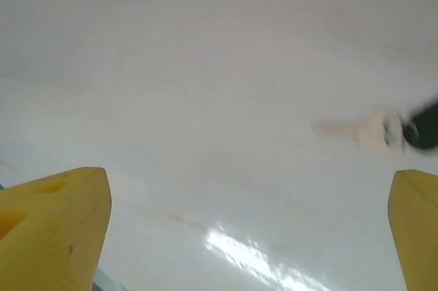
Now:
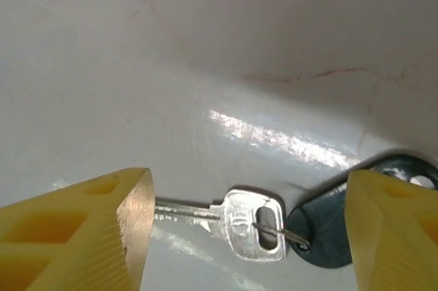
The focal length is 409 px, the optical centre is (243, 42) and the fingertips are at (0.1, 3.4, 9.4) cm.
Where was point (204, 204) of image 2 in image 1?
[352, 120]
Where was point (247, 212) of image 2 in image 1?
[376, 124]
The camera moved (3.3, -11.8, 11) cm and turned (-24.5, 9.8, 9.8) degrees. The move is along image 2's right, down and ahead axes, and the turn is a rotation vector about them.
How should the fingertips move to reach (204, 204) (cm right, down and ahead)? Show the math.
Same point in image 1: (352, 120)
Lens distortion: small
With the camera's turn undone = (352, 120) rotated by (24.5, -9.8, -9.8) degrees = (277, -71)
Shift in y = -71 - 204 = -275 px
Pixels from centre = -71 - 42 = -113 px
Depth = (focal length * move down - pixels from centre * move ahead) / shift = (409 * (-11.8) - (-113) * 11) / (-275) = (-4826.2 - (-1243)) / (-275) = -3583.2 / (-275) = 13.0 cm
Right of the camera = (x - centre x) * depth / focal length = (204 - 243) * 13.0 / 409 = -1.2 cm
Down from the camera = (y - centre y) * depth / focal length = (204 - 42) * 13.0 / 409 = 5.1 cm
Offset = (right, down, depth) - fingertips = (-1.2, 5.1, 13.0) - (0.1, 3.4, 9.4) = (-1.3, 1.7, 3.6) cm
Between the fingers? no
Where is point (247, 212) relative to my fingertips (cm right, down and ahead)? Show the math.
Same point in image 1: (376, 124)
Lens distortion: small
With the camera's turn undone = (376, 124) rotated by (24.5, -9.8, -9.8) degrees = (300, -71)
Shift in y = -71 - 212 = -283 px
Pixels from centre = -71 - 42 = -113 px
Depth = (focal length * move down - pixels from centre * move ahead) / shift = (409 * (-11.8) - (-113) * 11) / (-283) = (-4826.2 - (-1243)) / (-283) = -3583.2 / (-283) = 12.7 cm
Right of the camera = (x - centre x) * depth / focal length = (247 - 243) * 12.7 / 409 = 0.1 cm
Down from the camera = (y - centre y) * depth / focal length = (212 - 42) * 12.7 / 409 = 5.3 cm
Offset = (right, down, depth) - fingertips = (0.1, 5.3, 12.7) - (0.1, 3.4, 9.4) = (0.0, 1.9, 3.3) cm
Between the fingers? no
